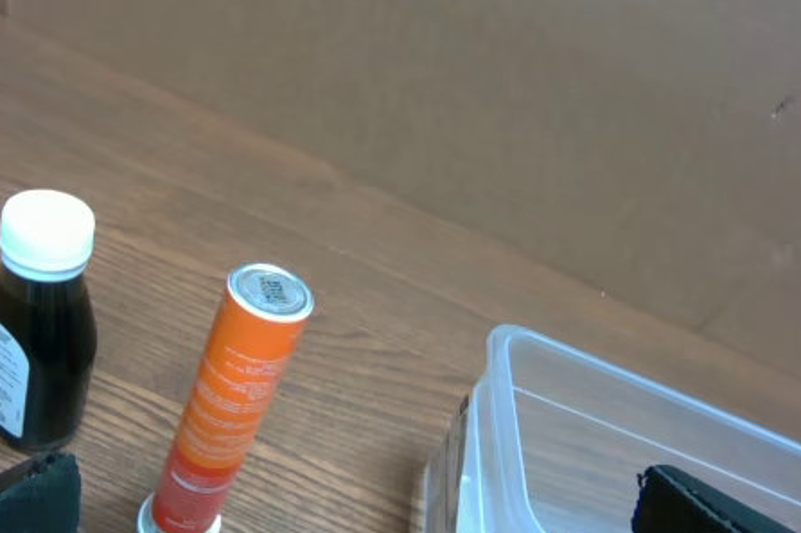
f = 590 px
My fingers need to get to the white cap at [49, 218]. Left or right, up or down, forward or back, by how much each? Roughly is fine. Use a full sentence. Expressed in the hand's own frame, the displacement to the white cap at [49, 218] is 11 cm to the left, 0 cm up and 12 cm forward.
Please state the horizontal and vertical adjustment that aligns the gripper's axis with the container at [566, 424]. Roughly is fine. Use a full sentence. To center the container at [566, 424] on the tool axis, the gripper moves 11 cm to the right and 12 cm down.
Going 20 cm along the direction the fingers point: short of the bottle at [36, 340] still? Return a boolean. False
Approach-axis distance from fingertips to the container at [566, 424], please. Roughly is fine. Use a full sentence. Along the gripper's pointing direction, the container at [566, 424] lies ahead of the fingertips by 16 cm.
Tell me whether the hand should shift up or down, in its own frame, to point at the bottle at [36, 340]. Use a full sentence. To aim directly at the bottle at [36, 340], the end effector must shift, in its own frame, down.
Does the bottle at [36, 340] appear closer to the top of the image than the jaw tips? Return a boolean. True.
